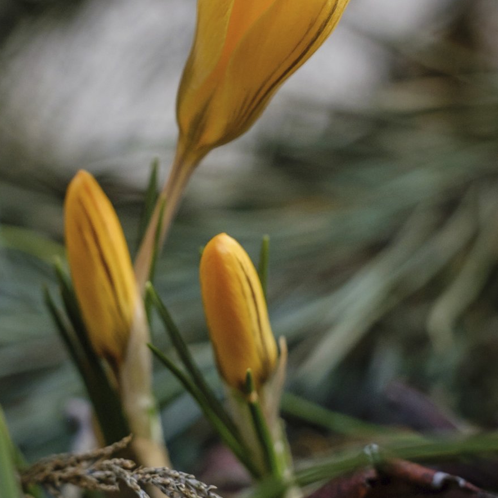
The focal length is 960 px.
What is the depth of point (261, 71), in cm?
12.9
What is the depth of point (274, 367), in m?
0.144
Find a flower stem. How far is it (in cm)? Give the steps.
Position in the image: (164, 212)
Edge pixels: (137, 283), (187, 153)
Span in the image = √((187 − 137)² + (283 − 153)²) = 139 px
Actual span ≈ 2.1 cm
Depth = focal length × actual span / span in the image = 960 × 2.1 / 139 = 14.5 cm
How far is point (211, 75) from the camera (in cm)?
13.3
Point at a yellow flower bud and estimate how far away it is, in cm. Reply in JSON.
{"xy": [261, 14], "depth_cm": 12.5}
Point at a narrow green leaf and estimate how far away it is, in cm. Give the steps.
Position in the image: (88, 362)
Edge pixels: (58, 270), (119, 438)
Span in the image = √((119 − 58)² + (438 − 270)²) = 179 px
Actual span ≈ 2.7 cm
Depth = focal length × actual span / span in the image = 960 × 2.7 / 179 = 14.5 cm
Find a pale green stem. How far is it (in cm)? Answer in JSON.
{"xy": [146, 431], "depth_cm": 14.5}
